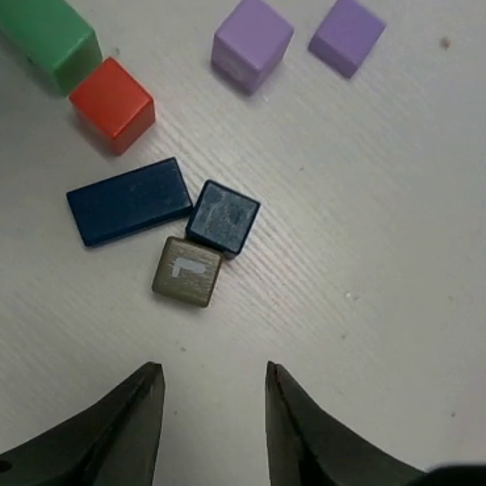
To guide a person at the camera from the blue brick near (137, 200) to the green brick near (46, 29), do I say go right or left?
left
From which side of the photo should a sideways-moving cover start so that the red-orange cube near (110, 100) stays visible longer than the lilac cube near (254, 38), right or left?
right
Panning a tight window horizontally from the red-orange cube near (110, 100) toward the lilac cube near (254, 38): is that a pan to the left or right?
right
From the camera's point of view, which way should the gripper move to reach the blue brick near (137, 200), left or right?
left
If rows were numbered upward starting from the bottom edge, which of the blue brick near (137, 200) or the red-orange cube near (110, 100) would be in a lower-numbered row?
the blue brick
